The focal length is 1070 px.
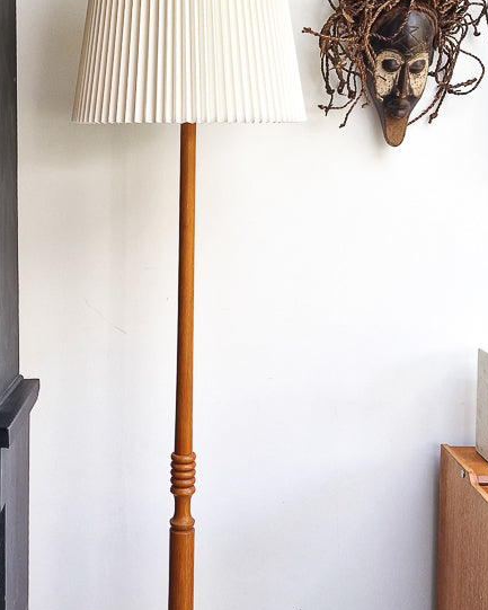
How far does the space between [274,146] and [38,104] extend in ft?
1.70

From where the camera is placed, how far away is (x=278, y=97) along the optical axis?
1.83 meters

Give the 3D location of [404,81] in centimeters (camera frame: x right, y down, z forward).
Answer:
(34, -47, 227)

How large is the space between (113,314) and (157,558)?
57cm

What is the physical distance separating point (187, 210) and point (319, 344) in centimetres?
58

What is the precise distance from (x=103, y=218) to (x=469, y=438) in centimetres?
98

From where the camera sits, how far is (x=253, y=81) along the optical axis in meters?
1.80

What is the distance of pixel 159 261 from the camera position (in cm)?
238

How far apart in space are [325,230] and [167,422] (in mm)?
560

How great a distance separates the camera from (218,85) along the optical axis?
177cm

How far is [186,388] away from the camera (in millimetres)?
1998

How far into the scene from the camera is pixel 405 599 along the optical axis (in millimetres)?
2478

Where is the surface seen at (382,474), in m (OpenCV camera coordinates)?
(0.32, 0.39, 2.46)

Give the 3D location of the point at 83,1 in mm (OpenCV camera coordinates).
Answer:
(-343, -649, 2304)

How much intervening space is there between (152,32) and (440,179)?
872mm

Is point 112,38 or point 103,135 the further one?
point 103,135

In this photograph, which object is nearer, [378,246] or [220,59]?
[220,59]

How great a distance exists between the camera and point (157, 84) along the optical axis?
5.82ft

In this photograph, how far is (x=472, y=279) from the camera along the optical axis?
2440mm

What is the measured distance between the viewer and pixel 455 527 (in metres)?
2.30

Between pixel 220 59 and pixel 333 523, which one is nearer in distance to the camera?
pixel 220 59
